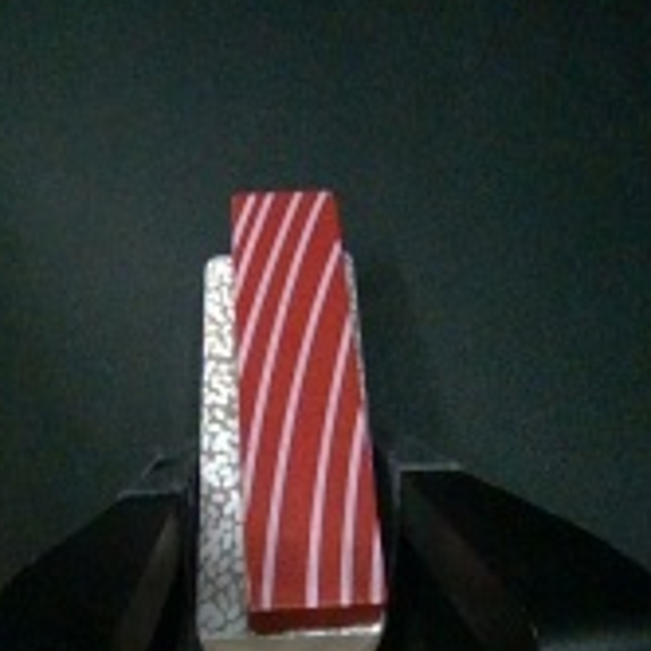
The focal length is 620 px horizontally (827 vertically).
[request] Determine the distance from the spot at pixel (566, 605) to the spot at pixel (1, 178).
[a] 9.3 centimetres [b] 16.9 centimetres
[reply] b
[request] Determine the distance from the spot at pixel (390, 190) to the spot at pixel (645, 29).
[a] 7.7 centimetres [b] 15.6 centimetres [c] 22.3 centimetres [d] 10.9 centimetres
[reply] a
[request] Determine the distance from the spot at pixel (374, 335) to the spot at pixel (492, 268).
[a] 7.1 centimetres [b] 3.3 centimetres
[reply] b
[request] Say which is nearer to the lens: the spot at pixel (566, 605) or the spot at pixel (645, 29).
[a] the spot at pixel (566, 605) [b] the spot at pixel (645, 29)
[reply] a
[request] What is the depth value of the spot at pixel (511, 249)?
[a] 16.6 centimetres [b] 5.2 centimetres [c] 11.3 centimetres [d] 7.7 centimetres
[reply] a
